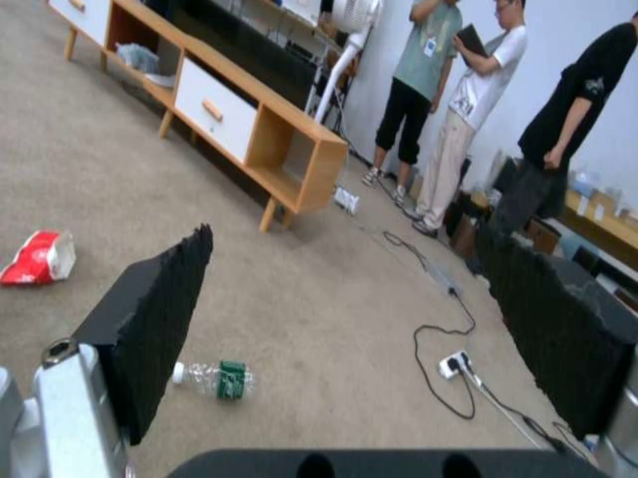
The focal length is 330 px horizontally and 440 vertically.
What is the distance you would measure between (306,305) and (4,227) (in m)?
0.835

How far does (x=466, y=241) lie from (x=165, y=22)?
8.430 ft

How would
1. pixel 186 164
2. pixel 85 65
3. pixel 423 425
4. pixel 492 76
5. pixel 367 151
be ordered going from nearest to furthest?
1. pixel 423 425
2. pixel 186 164
3. pixel 85 65
4. pixel 492 76
5. pixel 367 151

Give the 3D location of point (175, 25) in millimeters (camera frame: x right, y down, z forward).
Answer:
(-842, -929, 1869)

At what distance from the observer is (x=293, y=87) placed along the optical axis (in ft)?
5.324

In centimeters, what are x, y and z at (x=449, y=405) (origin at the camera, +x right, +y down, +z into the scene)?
(44.9, 43.5, 111.6)

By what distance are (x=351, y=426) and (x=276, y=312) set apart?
0.356m

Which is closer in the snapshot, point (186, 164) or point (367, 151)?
point (186, 164)

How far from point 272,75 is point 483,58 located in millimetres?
1831

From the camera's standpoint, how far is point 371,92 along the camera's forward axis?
12.855 ft

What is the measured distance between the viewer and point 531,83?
3366 mm

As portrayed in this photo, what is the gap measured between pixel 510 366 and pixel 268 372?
1324mm

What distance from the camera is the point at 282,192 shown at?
1348 mm

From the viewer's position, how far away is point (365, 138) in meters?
4.024

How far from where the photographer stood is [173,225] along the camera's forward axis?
112.1cm

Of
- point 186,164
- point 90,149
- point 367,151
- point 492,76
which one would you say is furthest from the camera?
point 367,151

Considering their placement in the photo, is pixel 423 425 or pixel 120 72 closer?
pixel 423 425

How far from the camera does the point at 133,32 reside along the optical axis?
67.76 inches

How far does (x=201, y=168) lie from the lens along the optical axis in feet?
5.229

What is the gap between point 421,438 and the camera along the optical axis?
36.59 inches

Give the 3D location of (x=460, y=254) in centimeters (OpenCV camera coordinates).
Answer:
(125.4, 10.9, 287.5)

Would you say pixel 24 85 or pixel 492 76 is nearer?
pixel 24 85

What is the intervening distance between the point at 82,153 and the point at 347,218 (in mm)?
1400
